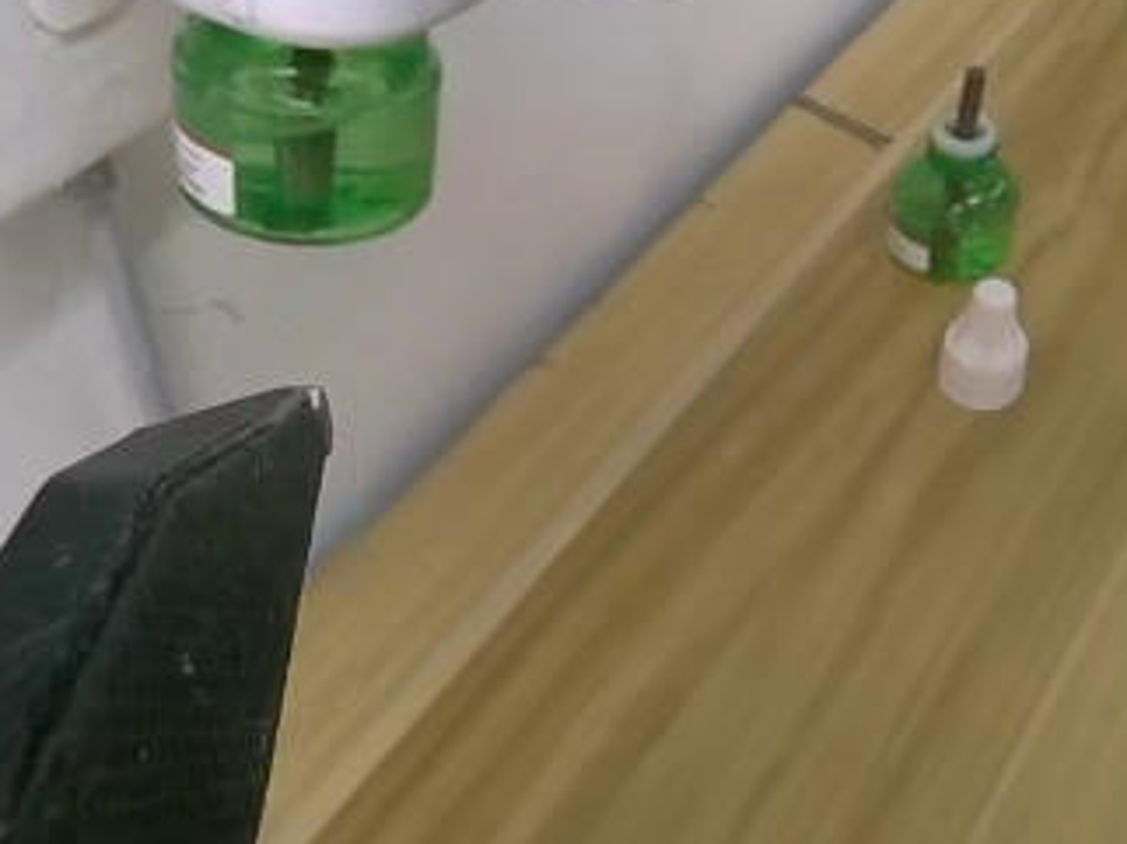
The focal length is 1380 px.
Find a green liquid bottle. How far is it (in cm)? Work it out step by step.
Position in the image: (309, 148)
Edges: (177, 125), (435, 145)
Apparent size = sqrt((435 - 177)**2 + (145 - 125)**2) = 259 px
True size ~ 3.8 cm
Distance from the camera = focal length * true size / apparent size = 1380 * 3.8 / 259 = 20.2 cm
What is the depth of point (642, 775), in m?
0.372
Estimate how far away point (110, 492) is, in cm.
7.6
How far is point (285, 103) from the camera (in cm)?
19.9
